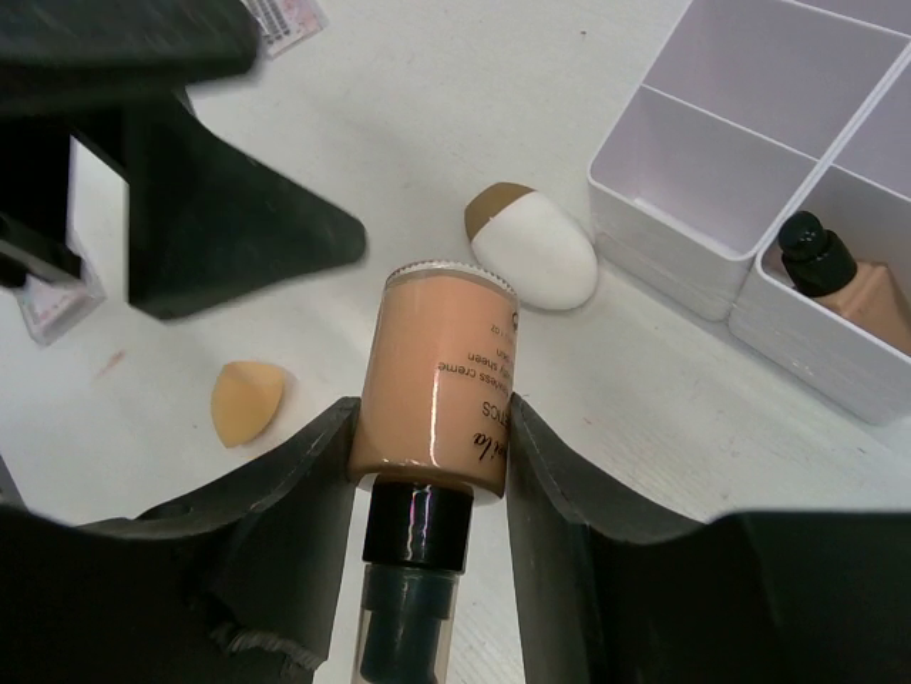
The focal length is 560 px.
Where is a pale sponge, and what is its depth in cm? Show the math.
Pixel: (248, 391)
Edges: (239, 444), (253, 362)
Apparent size = √((253 - 239)² + (444 - 362)²) = 83 px
Physical size ≈ 5.1 cm
Depth = focal length × physical size / apparent size = 560 × 5.1 / 83 = 34.4 cm
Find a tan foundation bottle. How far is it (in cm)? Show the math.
Pixel: (859, 291)
Edges: (832, 309), (865, 262)
Apparent size = √((865 - 832)² + (309 - 262)²) = 57 px
Physical size ≈ 2.5 cm
Depth = focal length × physical size / apparent size = 560 × 2.5 / 57 = 24.6 cm
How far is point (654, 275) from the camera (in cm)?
31.7
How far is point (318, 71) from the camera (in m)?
0.484
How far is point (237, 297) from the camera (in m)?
0.169
